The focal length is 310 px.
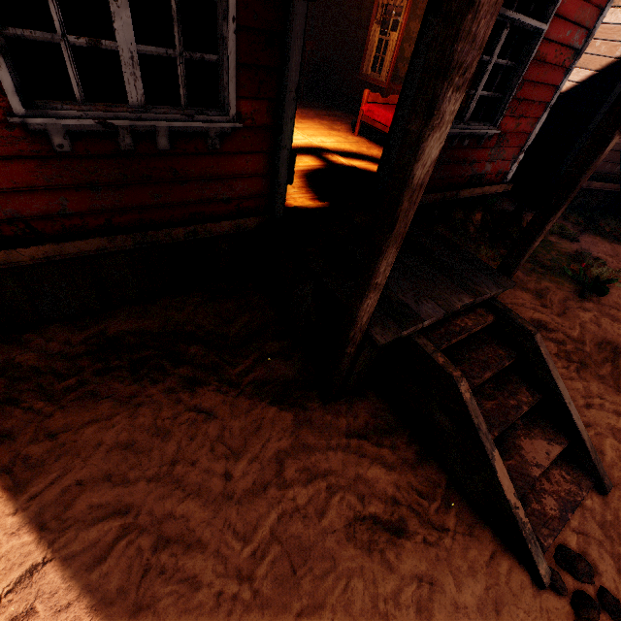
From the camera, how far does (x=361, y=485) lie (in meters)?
2.43

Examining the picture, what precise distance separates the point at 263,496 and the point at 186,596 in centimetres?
66

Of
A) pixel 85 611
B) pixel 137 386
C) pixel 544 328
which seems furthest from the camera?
pixel 544 328

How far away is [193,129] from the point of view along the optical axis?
8.00 ft

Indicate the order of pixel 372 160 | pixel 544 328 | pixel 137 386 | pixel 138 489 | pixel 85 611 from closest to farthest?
pixel 85 611 < pixel 138 489 < pixel 137 386 < pixel 544 328 < pixel 372 160

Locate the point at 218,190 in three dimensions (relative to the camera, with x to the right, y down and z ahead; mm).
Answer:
(-865, -1131, 2930)

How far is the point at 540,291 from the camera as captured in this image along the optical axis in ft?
14.7

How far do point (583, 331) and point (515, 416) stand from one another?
7.82 feet

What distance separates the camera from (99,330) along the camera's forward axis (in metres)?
3.06

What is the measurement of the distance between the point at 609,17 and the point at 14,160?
9.15 m

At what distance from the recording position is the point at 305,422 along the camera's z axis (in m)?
2.74

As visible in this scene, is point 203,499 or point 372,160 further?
point 372,160

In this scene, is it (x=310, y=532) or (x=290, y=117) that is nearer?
(x=310, y=532)

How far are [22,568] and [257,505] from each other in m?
1.34

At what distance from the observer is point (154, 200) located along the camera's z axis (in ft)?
8.78

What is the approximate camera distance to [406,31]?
21.2ft

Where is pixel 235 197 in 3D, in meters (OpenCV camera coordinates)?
(-0.74, -1.11, 3.06)

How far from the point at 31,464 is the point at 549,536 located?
377 cm

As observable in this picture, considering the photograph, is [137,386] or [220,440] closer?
[220,440]

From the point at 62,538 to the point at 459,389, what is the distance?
2.73 metres

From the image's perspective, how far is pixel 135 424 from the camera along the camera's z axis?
8.11 ft

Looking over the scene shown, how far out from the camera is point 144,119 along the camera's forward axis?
222 centimetres

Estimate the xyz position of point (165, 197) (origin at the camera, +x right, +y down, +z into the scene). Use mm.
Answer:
(-1266, -986, 2709)
